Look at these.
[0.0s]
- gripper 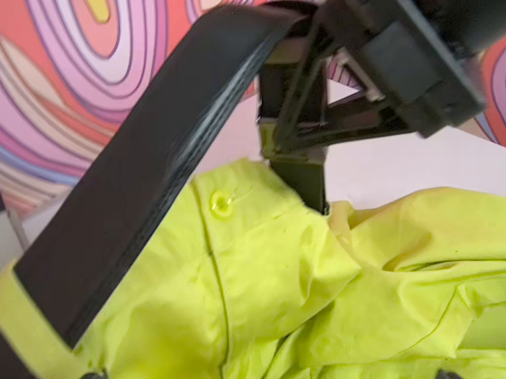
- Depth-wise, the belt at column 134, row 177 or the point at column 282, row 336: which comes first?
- The belt at column 134, row 177
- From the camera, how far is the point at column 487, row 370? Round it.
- Approx. 11 in
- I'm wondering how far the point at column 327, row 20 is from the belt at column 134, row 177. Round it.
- Approx. 4 in
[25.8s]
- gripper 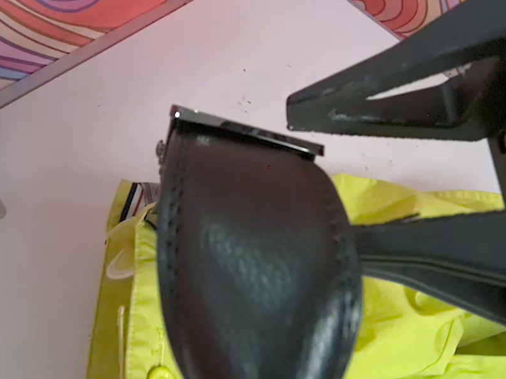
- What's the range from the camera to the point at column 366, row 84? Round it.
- Approx. 5 in
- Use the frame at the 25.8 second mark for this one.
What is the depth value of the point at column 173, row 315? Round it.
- Approx. 3 in
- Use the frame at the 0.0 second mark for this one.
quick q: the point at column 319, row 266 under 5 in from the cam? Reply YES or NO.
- NO
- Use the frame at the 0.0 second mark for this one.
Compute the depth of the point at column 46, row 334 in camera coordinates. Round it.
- Approx. 5 in
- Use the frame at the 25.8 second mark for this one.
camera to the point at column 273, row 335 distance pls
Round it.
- Approx. 3 in
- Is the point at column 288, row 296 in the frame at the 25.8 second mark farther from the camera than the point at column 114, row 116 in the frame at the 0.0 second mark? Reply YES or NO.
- NO
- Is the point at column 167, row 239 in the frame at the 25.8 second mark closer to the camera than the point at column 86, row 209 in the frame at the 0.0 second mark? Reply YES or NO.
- YES
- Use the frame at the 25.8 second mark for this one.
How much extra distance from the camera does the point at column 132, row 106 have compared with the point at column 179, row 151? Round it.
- Approx. 18 in
